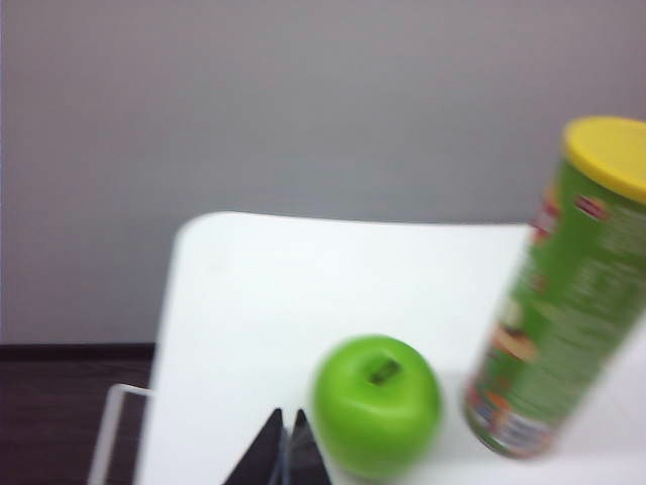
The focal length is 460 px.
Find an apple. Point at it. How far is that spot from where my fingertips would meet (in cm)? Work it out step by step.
Where the fingertips would meet: at (286, 427), depth ≈ 9.5 cm
Apple: at (378, 398), depth ≈ 25.5 cm
Ahead = object depth - fingertip depth = 25.5 - 9.5 = 16.0 cm
Right of the fingertips ≈ 3.5 cm
Down from the fingertips ≈ 4.8 cm
Total distance = √(ahead² + right² + down²) = √(16.0² + 3.5² + 4.8²) = 17.1 cm
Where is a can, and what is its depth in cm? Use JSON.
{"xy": [575, 300], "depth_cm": 22.1}
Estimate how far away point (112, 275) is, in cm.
98.0
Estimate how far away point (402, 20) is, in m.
0.707
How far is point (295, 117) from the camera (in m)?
0.792
